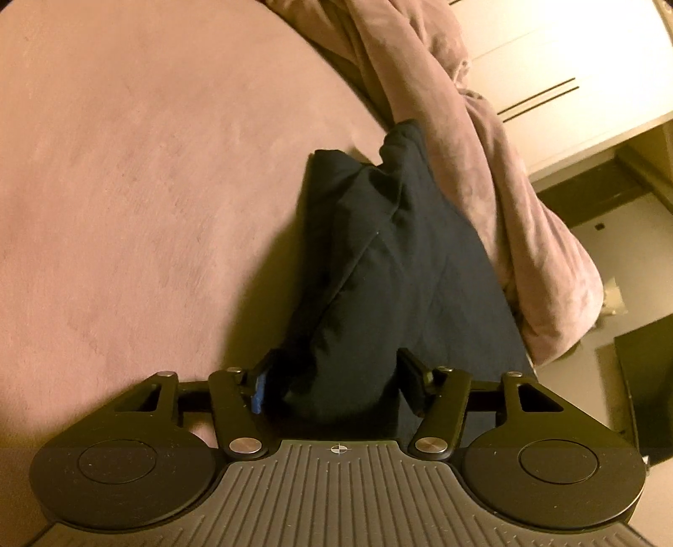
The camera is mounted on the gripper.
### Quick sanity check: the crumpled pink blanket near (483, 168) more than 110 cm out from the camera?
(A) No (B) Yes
A

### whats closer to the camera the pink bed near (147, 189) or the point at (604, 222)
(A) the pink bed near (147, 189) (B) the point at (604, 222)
A

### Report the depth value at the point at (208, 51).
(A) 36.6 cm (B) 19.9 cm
B

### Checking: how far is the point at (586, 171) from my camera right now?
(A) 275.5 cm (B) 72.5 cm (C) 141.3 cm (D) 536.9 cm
A

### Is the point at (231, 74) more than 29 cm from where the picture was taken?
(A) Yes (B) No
B

